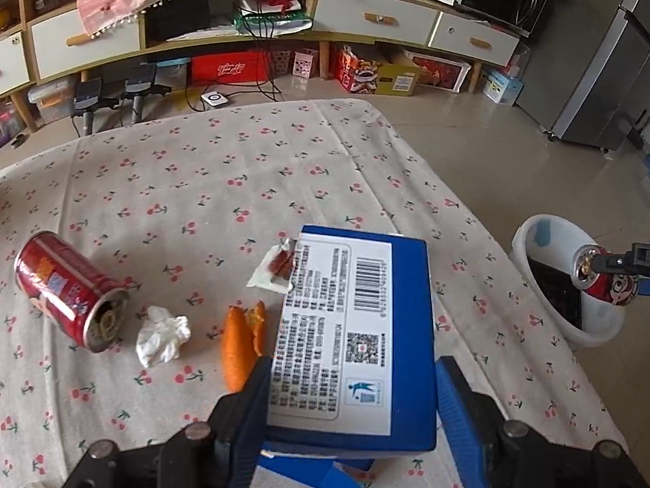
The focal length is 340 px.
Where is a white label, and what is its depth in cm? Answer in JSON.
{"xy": [330, 381], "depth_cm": 10.6}
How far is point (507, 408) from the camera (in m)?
0.222
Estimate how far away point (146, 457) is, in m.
0.064
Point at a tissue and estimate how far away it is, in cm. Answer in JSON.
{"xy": [163, 331], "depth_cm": 18.6}
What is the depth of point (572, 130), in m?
1.289
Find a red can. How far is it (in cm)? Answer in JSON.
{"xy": [77, 303], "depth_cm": 15.0}
